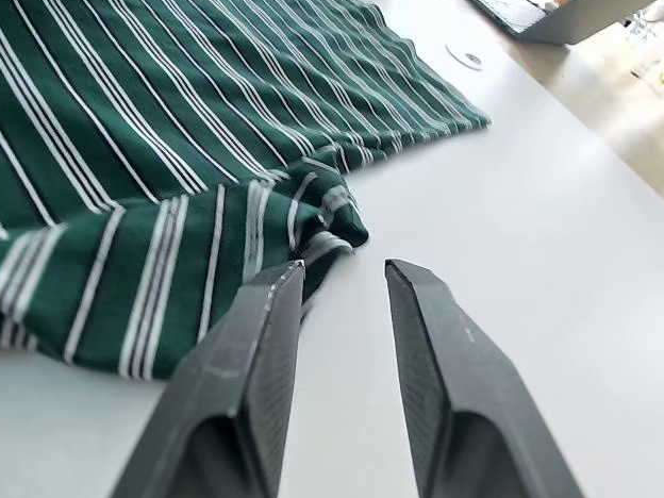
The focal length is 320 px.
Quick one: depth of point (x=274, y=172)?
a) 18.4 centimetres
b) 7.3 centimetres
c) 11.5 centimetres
a) 18.4 centimetres
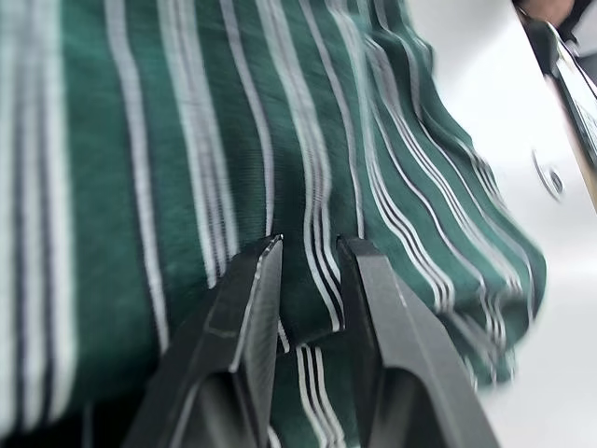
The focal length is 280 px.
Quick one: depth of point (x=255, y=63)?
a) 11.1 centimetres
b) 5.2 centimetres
a) 11.1 centimetres
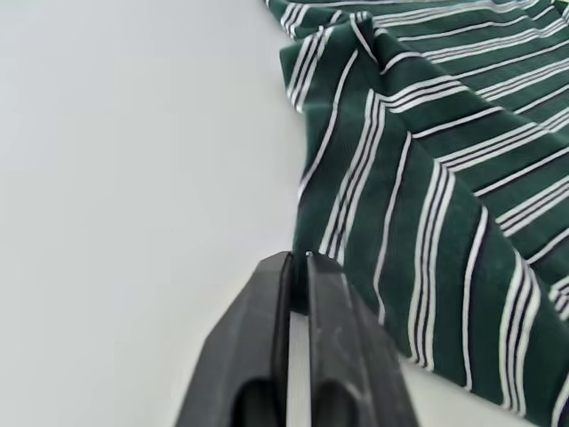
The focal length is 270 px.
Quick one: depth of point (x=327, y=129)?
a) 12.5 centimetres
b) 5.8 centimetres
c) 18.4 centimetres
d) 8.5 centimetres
a) 12.5 centimetres
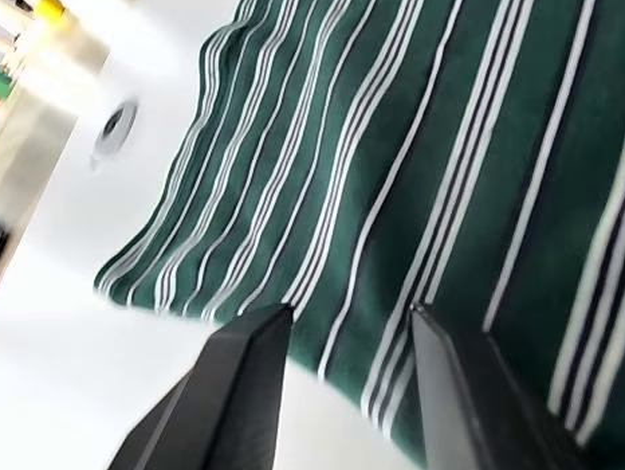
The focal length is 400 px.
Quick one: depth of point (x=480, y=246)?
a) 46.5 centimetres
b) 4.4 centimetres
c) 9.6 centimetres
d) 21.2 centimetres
c) 9.6 centimetres
